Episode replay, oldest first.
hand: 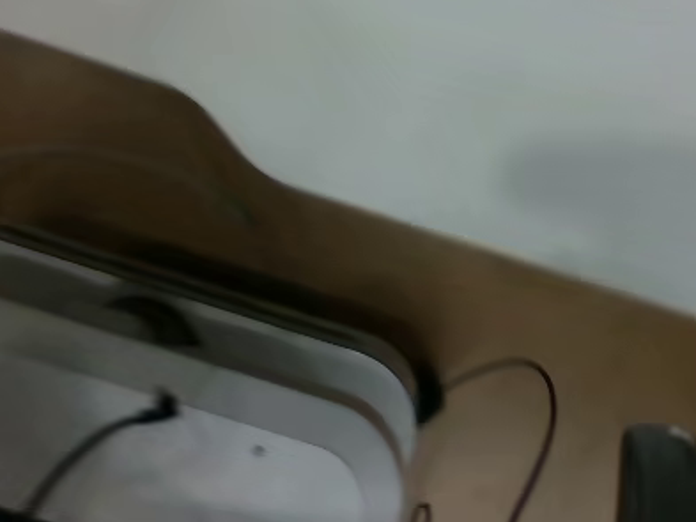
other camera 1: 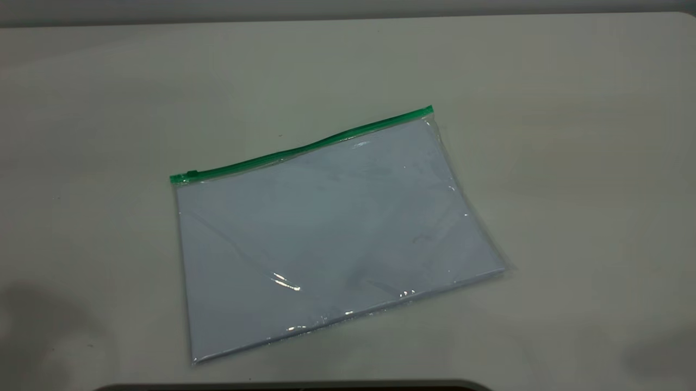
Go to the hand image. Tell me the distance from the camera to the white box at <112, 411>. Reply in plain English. The white box at <112, 411> appears at a camera distance of 0.89 meters.
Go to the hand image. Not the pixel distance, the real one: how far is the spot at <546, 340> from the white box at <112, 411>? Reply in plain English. Taking depth into account, the spot at <546, 340> and the white box at <112, 411> are 0.58 meters apart.
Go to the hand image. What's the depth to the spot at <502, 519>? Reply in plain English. The camera sees the spot at <502, 519> at a depth of 1.33 meters.
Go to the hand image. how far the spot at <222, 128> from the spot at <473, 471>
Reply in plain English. The actual distance between the spot at <222, 128> and the spot at <473, 471> is close to 0.94 meters.
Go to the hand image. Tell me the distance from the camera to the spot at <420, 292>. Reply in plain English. The range from the camera to the spot at <420, 292> is 1.29 meters.
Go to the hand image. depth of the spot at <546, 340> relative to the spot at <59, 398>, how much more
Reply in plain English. The camera's distance to the spot at <546, 340> is greater than its distance to the spot at <59, 398> by 0.39 meters.
